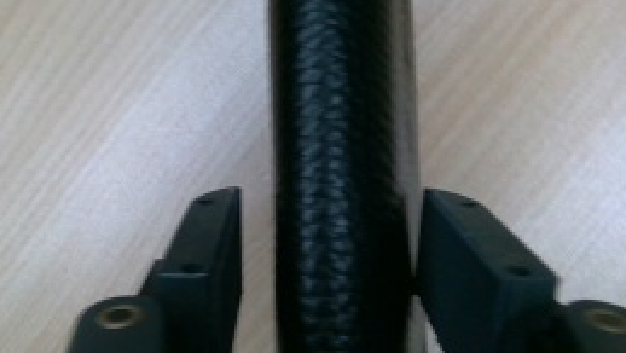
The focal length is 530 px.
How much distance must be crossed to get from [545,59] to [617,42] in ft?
0.073

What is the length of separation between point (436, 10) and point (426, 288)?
0.376 ft

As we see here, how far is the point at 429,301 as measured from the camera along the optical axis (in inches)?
3.75

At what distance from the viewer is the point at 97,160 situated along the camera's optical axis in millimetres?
184

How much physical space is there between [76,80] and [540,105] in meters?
0.161

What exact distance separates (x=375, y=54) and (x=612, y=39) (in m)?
0.115

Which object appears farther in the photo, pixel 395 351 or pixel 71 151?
pixel 71 151

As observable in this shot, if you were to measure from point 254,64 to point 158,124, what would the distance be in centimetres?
4.0

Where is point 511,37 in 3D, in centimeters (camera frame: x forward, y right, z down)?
(17.6, 6.4, -4.5)

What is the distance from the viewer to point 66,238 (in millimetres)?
181

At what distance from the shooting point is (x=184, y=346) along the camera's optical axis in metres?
0.075

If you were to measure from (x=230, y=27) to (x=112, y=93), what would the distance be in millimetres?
49

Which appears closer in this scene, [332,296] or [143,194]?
[332,296]

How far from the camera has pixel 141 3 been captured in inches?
7.50

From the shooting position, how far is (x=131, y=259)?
178 mm

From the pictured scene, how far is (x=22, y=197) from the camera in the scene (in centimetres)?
18.4

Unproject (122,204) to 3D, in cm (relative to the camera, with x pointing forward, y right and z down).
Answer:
(18.1, -6.8, 1.0)

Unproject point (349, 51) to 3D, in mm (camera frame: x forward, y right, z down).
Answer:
(95, 6, -22)

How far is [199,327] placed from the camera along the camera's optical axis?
2.96 inches

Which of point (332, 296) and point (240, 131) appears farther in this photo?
point (240, 131)

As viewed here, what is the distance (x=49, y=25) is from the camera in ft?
0.632
